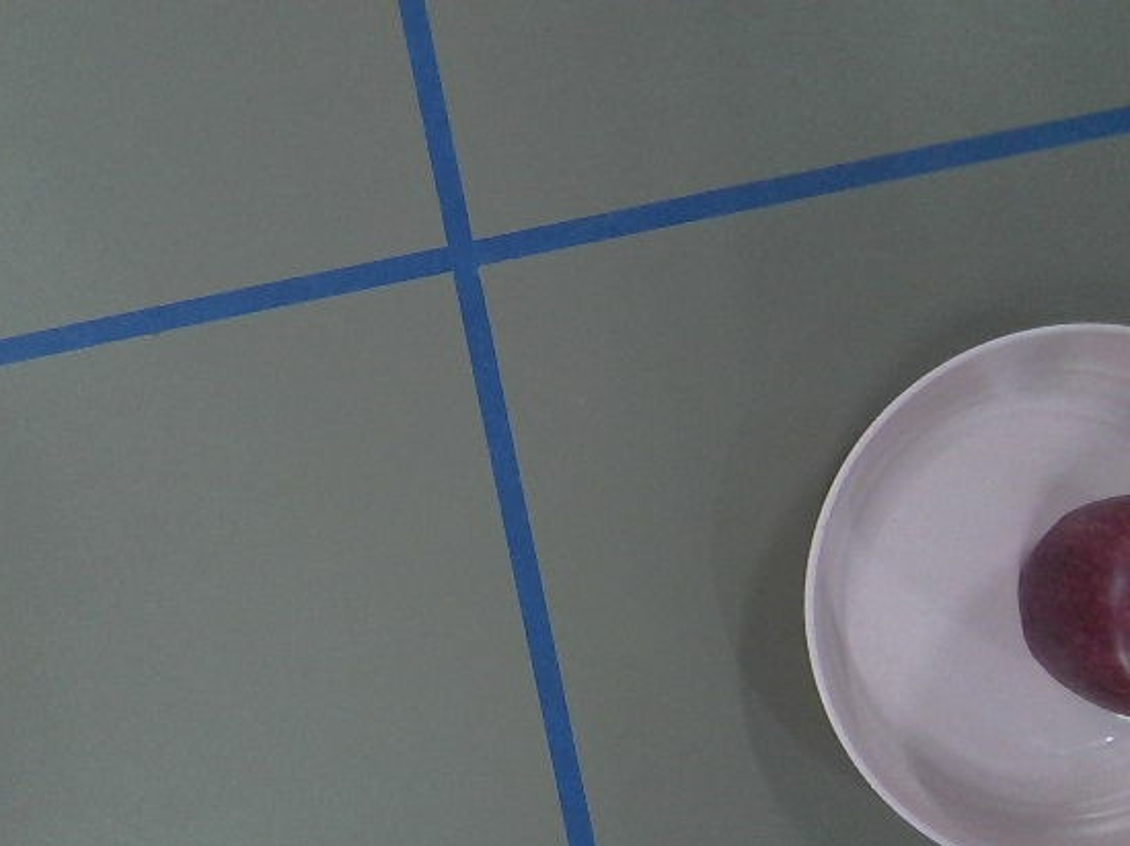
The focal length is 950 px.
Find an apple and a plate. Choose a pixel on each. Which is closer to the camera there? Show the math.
Apple: pixel (1085, 617), depth ≈ 30.7 cm
Plate: pixel (913, 617), depth ≈ 35.9 cm
Comparison: 30.7 < 35.9
Closer: apple
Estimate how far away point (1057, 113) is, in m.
0.363
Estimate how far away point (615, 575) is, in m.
0.369
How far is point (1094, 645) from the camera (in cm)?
30.5
